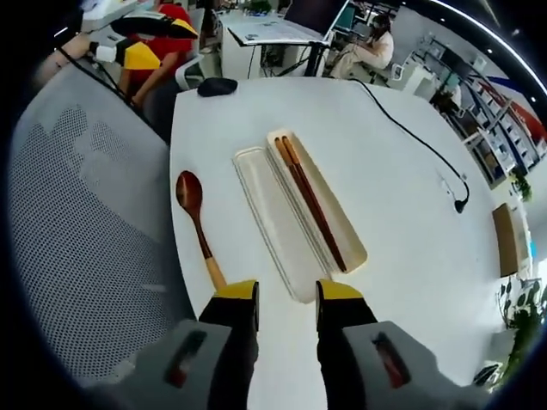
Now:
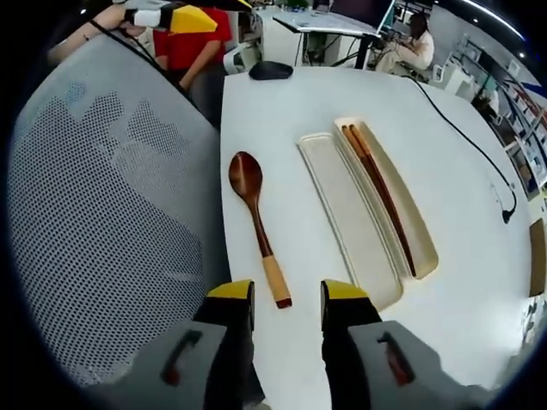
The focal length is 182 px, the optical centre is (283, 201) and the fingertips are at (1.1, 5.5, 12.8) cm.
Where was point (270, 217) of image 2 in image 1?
[210, 226]
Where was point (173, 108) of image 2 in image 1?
[128, 125]
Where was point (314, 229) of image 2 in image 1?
[245, 233]
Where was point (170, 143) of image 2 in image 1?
[128, 157]
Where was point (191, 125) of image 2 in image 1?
[145, 140]
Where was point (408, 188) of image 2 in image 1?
[332, 191]
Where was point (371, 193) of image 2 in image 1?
[298, 199]
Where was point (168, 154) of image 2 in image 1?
[126, 167]
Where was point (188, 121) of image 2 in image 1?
[142, 137]
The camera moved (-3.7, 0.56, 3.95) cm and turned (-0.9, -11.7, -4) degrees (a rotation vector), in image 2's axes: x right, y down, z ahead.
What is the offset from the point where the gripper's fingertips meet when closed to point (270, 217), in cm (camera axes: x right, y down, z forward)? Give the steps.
In image 1: (210, 226)
Lens distortion: too large to triangulate
Estimated depth ≈ 20.0 cm
Right of the camera = (x - centre x) * depth / focal length = (270 - 283) * 20.0 / 182 = -1.4 cm
Down from the camera = (y - centre y) * depth / focal length = (217 - 201) * 20.0 / 182 = 1.8 cm
From the fingertips = (right, down, depth) - fingertips = (-1.4, 1.8, 20.0) - (1.1, 5.5, 12.8) = (-2.5, -3.7, 7.2) cm
Would the fingertips close on that exact spot? no
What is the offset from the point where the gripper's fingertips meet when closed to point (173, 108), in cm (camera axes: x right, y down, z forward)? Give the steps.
In image 1: (128, 125)
Lens distortion: too large to triangulate
Estimated depth ≈ 20.0 cm
Right of the camera ≈ -15.7 cm
Down from the camera ≈ -13.2 cm
From the fingertips = (right, down, depth) - fingertips = (-15.7, -13.2, 20.0) - (1.1, 5.5, 12.8) = (-16.8, -18.7, 7.2) cm
Would the fingertips close on that exact spot? no
